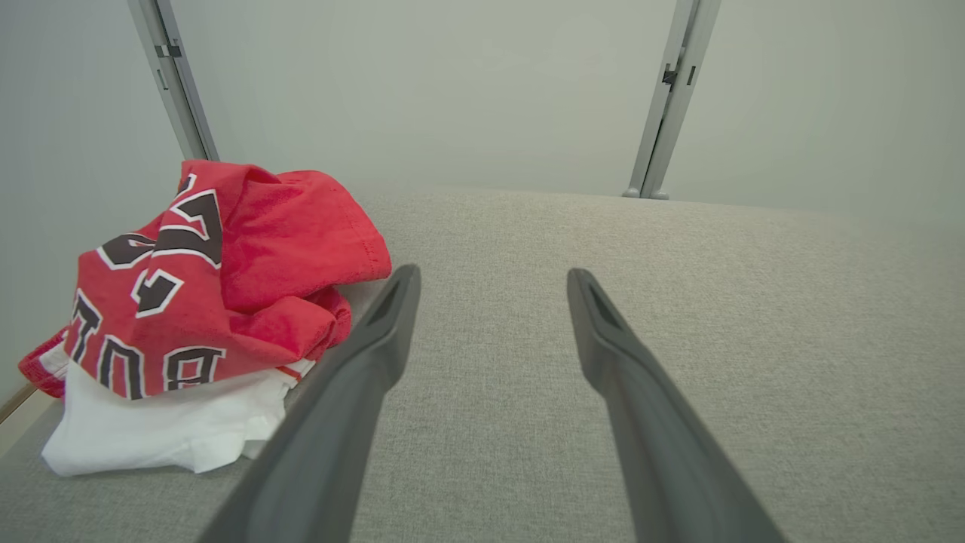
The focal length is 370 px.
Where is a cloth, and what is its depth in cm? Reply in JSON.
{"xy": [209, 304], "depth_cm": 17.7}
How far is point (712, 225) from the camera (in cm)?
42.6
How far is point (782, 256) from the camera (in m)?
0.369
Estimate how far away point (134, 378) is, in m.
0.184
